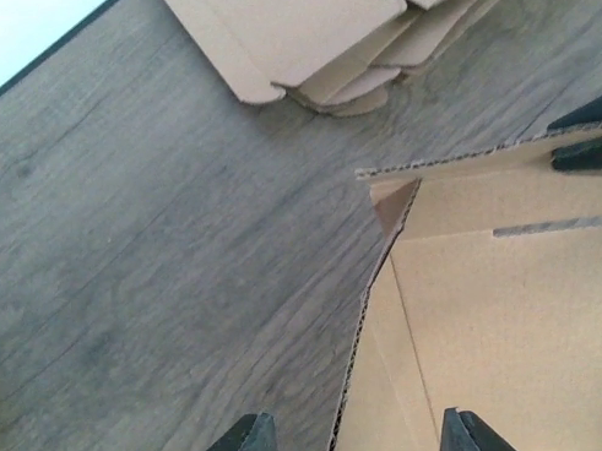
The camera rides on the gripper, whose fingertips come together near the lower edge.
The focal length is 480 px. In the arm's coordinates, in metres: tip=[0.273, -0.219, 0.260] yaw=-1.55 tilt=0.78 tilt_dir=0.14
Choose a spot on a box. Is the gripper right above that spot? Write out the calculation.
Box: at (563, 306)
Where the gripper would land: (390, 436)
Offset right in the picture ~ 0.074 m
Offset up in the picture ~ 0.049 m
Picture right, in the arm's axes = (cos(yaw), sin(yaw)) = (cos(-1.55), sin(-1.55)) = (0.021, -1.000)
Picture up, in the arm's axes = (-sin(yaw), cos(yaw)) = (1.000, 0.021)
Move = offset right * picture right + offset up * picture up = 0.074 * (0.021, -1.000) + 0.049 * (1.000, 0.021) = (0.051, -0.073) m
Target = tip + move = (0.273, -0.219) + (0.051, -0.073) = (0.324, -0.292) m
Distance to move = sqrt(0.051**2 + (-0.073)**2) = 0.089 m
Lined up (within 0.02 m)? 0.089 >= 0.02, so no
